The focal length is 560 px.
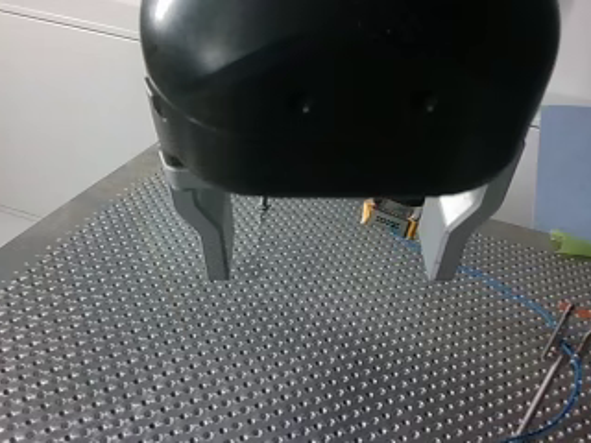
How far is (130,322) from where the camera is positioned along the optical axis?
618 millimetres

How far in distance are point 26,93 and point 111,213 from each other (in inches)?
45.08

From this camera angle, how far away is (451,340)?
66.6cm

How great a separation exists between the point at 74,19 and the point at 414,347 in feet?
4.446

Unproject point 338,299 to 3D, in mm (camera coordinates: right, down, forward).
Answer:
(54, 99, 701)

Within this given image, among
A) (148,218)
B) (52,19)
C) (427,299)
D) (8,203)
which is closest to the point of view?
(427,299)

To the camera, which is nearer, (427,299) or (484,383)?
(484,383)

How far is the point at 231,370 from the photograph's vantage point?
57.8 cm

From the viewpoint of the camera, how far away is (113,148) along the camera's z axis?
5.641 ft

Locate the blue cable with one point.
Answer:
(492, 281)

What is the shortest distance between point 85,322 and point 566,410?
516mm

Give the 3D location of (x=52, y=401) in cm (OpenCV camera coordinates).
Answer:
(-22.5, 16.7, 51.4)

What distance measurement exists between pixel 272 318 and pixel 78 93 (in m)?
1.274

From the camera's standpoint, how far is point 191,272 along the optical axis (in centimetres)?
70.9

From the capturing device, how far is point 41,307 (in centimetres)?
61.8

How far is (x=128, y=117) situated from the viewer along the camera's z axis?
1641 mm

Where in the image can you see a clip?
(564,327)

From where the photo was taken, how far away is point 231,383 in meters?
0.563

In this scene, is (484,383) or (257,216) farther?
(257,216)
